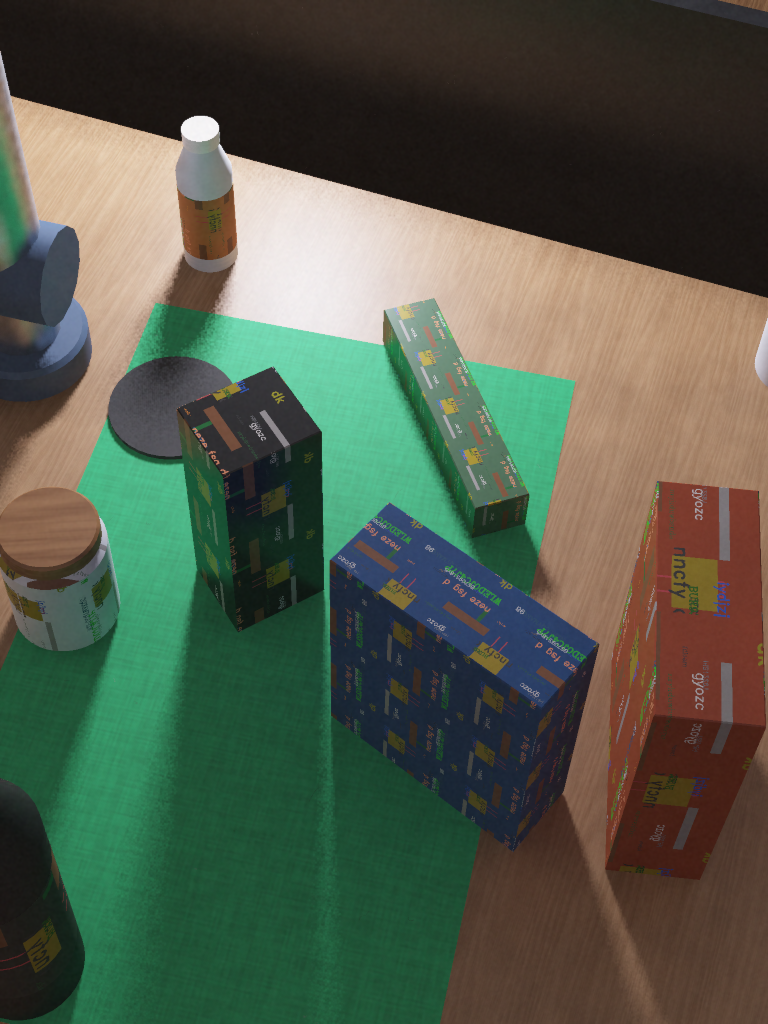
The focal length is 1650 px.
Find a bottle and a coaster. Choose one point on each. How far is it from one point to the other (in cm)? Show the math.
Bottle: at (206, 197), depth ≈ 134.4 cm
Coaster: at (157, 401), depth ≈ 132.4 cm
Gap in the image plane ≈ 17.1 cm
Depth gap = 134.4 - 132.4 = 2.0 cm
Distance = √(gap in the image plane² + depth gap²) = √(17.1² + 2.0²) = 17.2 cm
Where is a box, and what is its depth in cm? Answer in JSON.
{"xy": [254, 496], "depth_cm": 108.6}
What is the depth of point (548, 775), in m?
1.064
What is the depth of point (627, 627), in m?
1.112
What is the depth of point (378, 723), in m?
1.118
